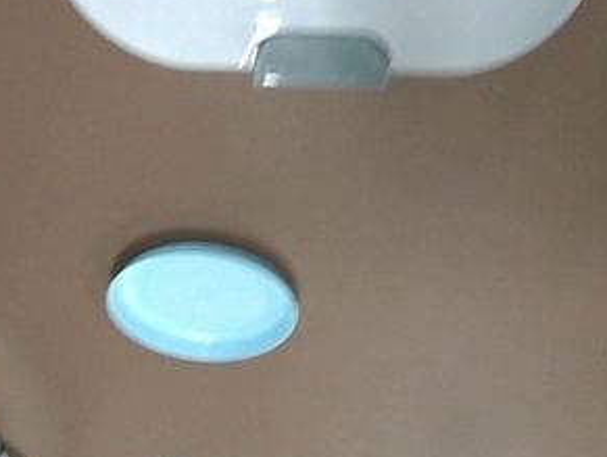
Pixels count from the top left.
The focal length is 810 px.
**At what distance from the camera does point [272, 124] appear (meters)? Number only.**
0.628

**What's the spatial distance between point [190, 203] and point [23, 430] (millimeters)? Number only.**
537

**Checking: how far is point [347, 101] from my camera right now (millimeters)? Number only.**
608

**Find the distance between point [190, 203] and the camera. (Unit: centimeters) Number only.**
70.4

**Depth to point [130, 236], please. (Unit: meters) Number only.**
0.743

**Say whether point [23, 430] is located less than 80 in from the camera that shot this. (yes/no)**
Yes

